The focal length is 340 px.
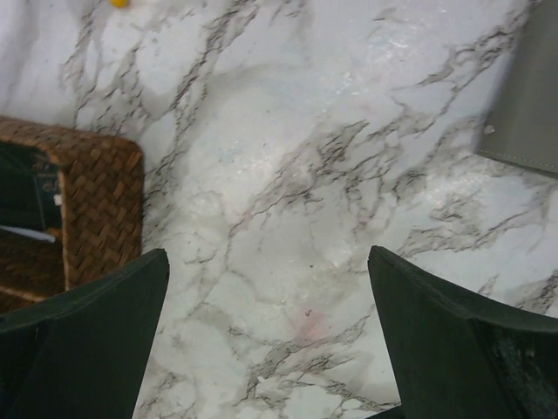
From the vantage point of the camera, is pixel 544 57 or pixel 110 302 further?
pixel 544 57

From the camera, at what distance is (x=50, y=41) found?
27.4 cm

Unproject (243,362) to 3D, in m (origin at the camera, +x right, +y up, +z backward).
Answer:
(-0.034, -0.136, -0.306)

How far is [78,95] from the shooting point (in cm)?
28.0

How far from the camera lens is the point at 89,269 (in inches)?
9.43

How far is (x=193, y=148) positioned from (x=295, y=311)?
6.08 inches

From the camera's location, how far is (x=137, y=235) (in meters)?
0.29

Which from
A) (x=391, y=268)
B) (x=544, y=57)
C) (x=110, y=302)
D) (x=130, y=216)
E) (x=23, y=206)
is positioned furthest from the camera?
(x=23, y=206)

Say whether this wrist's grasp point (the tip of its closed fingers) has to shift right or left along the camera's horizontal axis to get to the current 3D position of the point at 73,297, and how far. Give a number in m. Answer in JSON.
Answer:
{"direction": "left", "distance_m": 0.050}

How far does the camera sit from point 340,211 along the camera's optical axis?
0.833 ft

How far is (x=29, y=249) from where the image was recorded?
294 mm

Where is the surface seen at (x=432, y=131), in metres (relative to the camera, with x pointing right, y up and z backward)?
(0.101, 0.053, -0.227)

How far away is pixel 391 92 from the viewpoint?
0.23m

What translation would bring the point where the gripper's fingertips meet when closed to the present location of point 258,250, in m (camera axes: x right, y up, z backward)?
(-0.012, -0.012, -0.127)

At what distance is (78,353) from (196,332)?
240 mm

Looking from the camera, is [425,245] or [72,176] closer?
[72,176]

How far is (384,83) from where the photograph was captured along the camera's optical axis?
22.7cm

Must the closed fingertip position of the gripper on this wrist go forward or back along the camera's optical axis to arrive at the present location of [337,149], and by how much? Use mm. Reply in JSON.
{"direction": "forward", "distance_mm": 95}

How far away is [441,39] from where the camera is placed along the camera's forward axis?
0.701 feet

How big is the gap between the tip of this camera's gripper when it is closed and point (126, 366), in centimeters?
6.7

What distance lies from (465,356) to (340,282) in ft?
0.64

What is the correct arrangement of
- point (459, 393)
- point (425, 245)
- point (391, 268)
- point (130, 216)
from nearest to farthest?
point (459, 393), point (391, 268), point (425, 245), point (130, 216)

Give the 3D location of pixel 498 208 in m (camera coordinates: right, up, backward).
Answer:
(0.147, 0.002, -0.229)

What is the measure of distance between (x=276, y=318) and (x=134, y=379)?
182mm

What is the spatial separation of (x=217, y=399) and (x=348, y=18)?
1.106ft

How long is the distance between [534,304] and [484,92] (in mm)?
151

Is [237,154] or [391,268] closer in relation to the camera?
[391,268]
